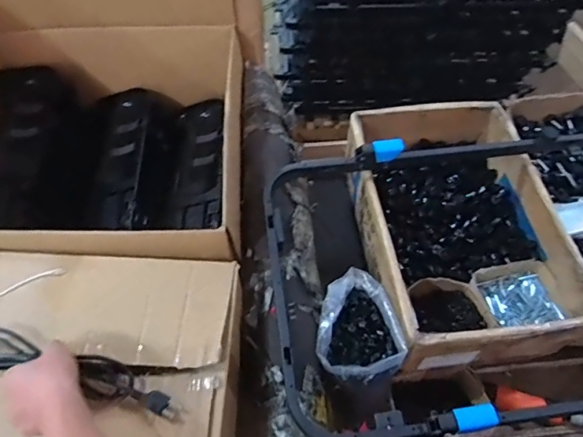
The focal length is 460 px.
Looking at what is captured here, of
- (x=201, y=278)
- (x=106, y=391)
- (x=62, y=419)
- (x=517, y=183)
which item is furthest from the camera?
(x=517, y=183)

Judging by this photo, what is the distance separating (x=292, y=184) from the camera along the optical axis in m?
0.884

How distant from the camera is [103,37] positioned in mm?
1034

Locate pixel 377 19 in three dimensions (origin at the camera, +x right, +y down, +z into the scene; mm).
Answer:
(305, -708, 1628)

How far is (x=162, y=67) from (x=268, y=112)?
0.958 ft

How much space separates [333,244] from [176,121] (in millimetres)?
487

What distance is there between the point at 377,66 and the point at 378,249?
1.220 meters

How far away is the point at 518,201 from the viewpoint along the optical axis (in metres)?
0.980

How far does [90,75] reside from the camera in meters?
1.079

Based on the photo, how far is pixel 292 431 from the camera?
64.6 centimetres

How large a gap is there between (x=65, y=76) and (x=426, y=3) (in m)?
1.150

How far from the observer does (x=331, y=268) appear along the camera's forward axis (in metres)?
1.137

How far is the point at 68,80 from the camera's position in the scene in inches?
42.23

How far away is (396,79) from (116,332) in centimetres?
156.6

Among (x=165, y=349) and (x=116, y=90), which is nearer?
(x=165, y=349)

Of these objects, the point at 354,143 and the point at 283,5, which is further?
the point at 283,5

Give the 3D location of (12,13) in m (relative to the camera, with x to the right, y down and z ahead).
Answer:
(-0.580, -0.426, 0.961)

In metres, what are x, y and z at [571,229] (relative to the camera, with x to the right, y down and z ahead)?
(0.597, 0.024, 0.974)

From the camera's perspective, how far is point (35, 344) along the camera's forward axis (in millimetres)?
655

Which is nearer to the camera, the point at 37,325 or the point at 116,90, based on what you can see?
the point at 37,325

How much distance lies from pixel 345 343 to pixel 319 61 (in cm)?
146.5

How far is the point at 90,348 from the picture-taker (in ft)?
2.154

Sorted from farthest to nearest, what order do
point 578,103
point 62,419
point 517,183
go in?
point 578,103 → point 517,183 → point 62,419
